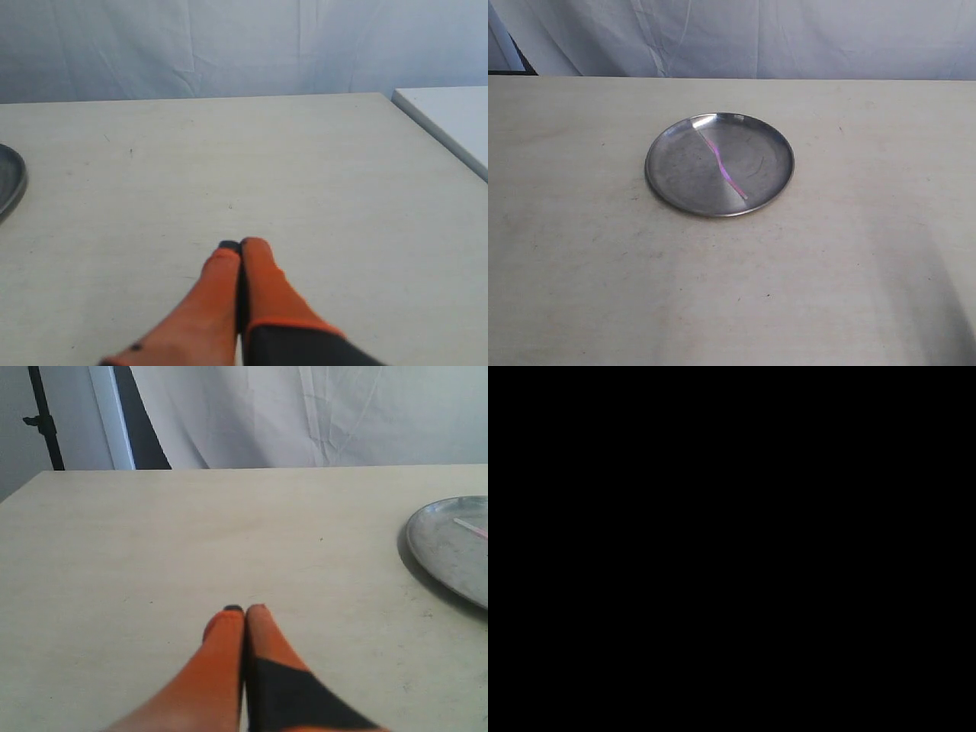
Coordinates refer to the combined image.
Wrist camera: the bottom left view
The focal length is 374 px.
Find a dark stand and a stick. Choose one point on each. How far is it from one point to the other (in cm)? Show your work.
Dark stand: pixel (46, 419), depth ≈ 67.8 cm
Stick: pixel (471, 527), depth ≈ 47.6 cm
Gap in the image plane ≈ 66.9 cm
Depth gap = 67.8 - 47.6 = 20.2 cm
Distance = √(gap in the image plane² + depth gap²) = √(66.9² + 20.2²) = 69.9 cm
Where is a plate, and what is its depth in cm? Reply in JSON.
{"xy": [446, 550], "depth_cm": 44.1}
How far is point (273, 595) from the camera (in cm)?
38.3
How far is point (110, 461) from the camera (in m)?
1.010
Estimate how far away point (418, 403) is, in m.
0.720
